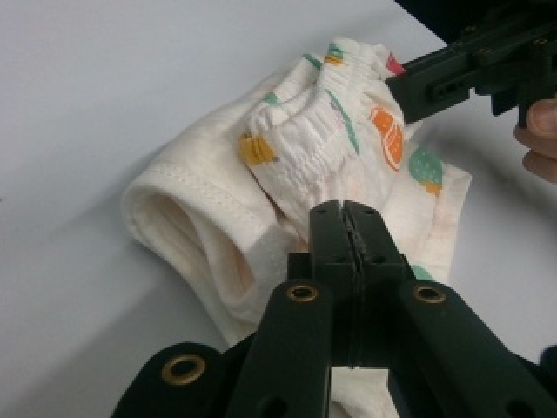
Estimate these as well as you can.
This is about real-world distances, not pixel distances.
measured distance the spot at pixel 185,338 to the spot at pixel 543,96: 7.8 inches.
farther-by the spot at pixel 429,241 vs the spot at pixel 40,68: 1.4 inches.
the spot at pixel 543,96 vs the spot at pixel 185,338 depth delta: 2.4 inches.
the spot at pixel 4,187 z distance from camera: 4.8 inches.
